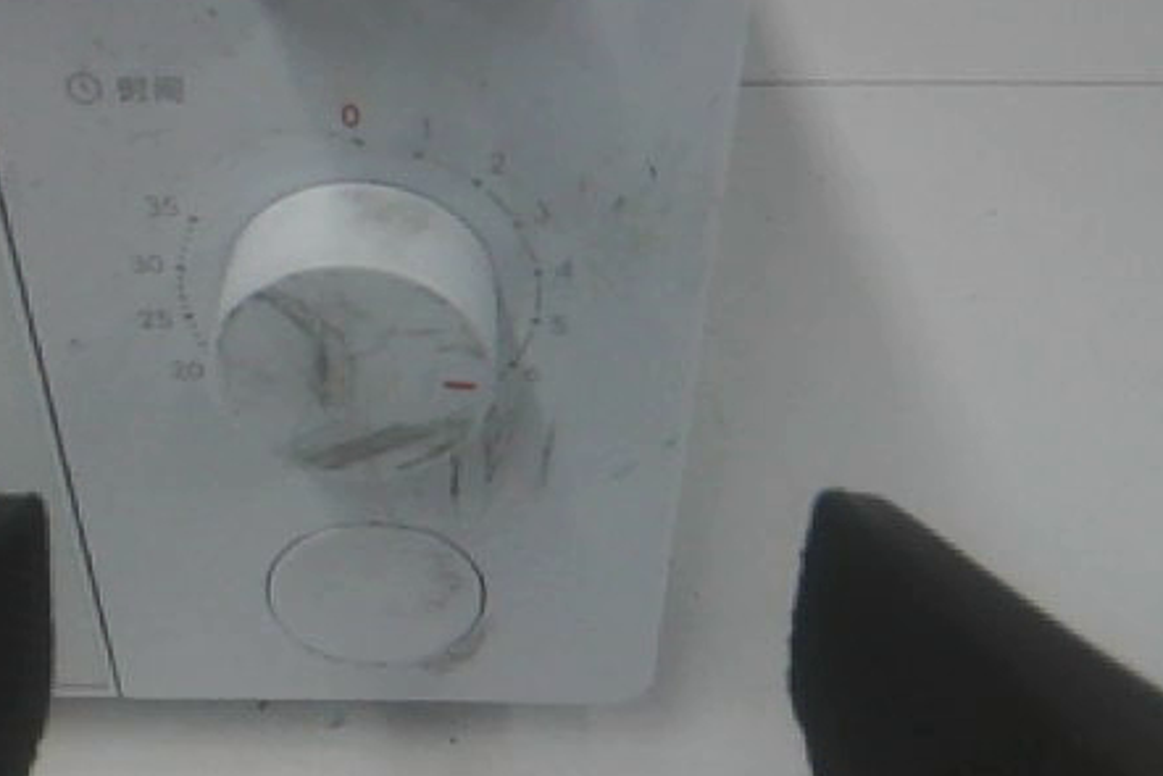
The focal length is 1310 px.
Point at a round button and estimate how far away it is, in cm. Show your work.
Location: (367, 593)
Edges: (269, 594), (482, 594)
Span in pixels = 482 - 269 = 213 px
Actual span ≈ 3.5 cm
Depth = focal length · actual span / span in pixels = 1310 · 3.5 / 213 = 21.5 cm
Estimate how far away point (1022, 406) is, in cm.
32.0
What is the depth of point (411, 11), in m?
0.154
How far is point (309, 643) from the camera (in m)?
0.224
